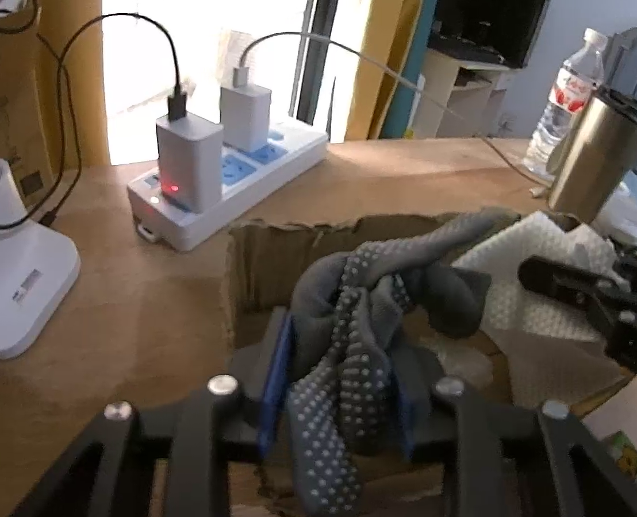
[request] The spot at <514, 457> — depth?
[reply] 6.6 centimeters
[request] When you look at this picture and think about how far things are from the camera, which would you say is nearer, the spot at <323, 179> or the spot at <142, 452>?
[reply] the spot at <142, 452>
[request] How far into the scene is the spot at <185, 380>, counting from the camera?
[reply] 17.3 centimeters
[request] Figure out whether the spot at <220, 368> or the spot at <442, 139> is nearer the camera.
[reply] the spot at <220, 368>
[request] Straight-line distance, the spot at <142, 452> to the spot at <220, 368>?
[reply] 11.8 centimeters
